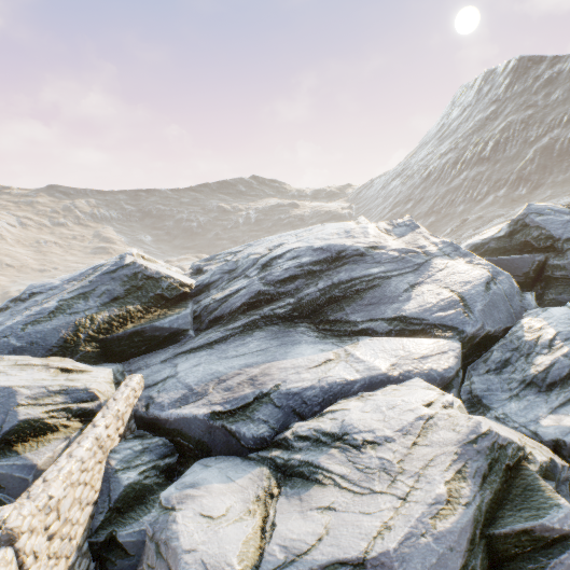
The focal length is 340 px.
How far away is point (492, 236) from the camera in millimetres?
19533

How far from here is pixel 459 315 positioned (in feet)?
36.8

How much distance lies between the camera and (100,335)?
1377 cm

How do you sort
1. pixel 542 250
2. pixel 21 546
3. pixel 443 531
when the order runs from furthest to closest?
pixel 542 250, pixel 21 546, pixel 443 531

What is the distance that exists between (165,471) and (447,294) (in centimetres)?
1070

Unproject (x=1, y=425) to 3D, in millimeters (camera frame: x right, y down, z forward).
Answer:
(-6459, 3208, 8395)

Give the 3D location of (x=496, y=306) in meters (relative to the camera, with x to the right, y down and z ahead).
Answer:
(7.60, 0.78, 11.92)

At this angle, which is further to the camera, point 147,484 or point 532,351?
point 532,351

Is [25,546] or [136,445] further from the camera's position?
[136,445]

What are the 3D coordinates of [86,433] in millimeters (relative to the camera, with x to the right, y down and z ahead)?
(-4559, 3442, 8354)

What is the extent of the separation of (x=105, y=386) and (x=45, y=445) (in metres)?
2.41

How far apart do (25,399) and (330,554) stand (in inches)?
322

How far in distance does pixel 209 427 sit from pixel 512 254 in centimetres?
1770

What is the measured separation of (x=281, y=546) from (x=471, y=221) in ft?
239

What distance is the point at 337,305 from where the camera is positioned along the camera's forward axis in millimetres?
13829

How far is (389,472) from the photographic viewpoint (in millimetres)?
5636

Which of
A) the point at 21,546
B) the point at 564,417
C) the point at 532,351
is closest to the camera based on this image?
the point at 21,546

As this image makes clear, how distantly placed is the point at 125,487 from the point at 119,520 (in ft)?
2.10

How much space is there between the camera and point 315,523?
5407 mm

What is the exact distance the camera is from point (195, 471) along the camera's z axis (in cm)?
842

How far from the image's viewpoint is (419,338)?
414 inches

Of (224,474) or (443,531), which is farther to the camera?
(224,474)

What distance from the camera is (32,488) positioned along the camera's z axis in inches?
257
